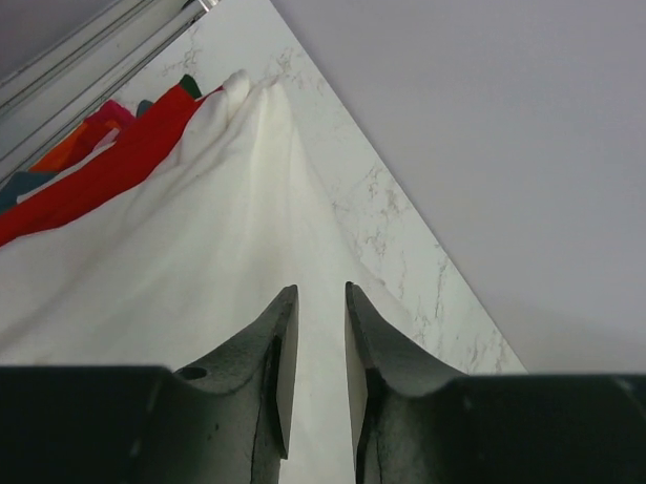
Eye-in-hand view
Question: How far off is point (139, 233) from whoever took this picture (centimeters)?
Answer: 15.6

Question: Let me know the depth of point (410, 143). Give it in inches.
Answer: 20.6

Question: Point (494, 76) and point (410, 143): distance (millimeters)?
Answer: 139

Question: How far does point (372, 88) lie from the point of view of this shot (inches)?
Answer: 19.1

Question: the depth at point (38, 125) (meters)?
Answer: 0.326

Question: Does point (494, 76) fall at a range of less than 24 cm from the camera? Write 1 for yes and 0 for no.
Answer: 0

